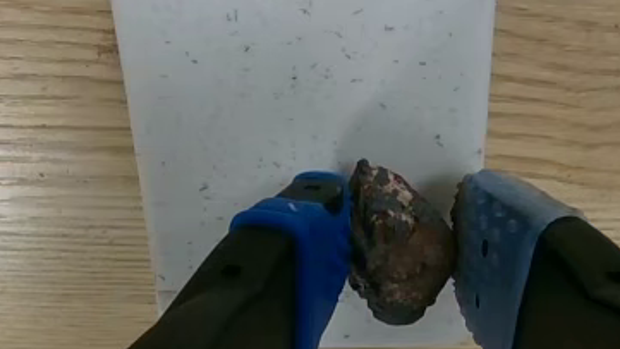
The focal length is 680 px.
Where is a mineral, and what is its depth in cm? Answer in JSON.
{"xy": [395, 241], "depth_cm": 13.3}
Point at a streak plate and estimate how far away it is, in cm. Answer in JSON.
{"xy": [301, 52], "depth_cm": 10.8}
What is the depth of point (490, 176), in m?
0.123
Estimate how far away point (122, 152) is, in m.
0.129
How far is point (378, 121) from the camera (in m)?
0.113
